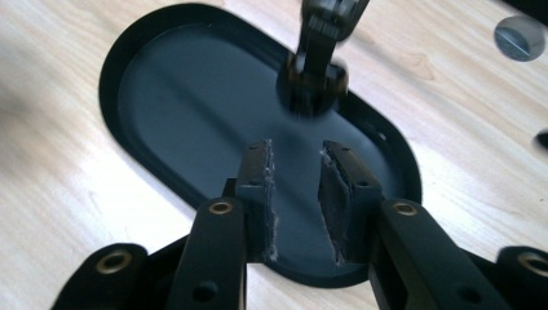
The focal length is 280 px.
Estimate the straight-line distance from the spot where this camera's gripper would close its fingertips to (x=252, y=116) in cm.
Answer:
15.5

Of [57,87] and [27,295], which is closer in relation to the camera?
[27,295]

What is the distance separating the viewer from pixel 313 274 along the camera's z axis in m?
0.235

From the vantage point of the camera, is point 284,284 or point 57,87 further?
point 57,87

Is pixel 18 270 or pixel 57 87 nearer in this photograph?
pixel 18 270

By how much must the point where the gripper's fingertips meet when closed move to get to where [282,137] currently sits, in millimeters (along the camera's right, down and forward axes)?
(-1, -22, 143)

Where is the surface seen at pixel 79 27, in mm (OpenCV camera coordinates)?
(-196, -128, 281)

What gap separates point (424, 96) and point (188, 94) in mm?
224

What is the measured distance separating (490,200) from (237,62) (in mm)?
263

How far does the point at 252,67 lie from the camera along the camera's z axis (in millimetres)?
267

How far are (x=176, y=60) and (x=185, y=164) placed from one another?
103 millimetres

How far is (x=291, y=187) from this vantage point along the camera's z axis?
9.76 inches

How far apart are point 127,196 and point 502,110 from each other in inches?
14.04

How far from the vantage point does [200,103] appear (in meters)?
0.263

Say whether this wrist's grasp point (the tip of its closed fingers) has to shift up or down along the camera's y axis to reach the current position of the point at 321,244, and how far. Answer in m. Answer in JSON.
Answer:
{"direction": "down", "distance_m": 0.070}

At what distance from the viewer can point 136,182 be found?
9.96 inches

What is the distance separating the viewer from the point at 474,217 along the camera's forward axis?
246 millimetres

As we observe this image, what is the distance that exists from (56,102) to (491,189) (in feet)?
1.356

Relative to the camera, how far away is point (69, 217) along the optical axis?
0.248 meters

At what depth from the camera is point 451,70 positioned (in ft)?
0.889

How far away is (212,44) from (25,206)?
22.6 cm

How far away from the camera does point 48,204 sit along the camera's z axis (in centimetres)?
25.1

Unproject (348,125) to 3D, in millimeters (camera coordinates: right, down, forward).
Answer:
(68, -26, 257)

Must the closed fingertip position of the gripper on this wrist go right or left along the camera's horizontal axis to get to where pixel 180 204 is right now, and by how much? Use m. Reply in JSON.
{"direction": "left", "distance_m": 0.092}

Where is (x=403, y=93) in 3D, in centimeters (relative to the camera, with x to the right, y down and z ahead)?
(12.4, -5.8, 26.7)
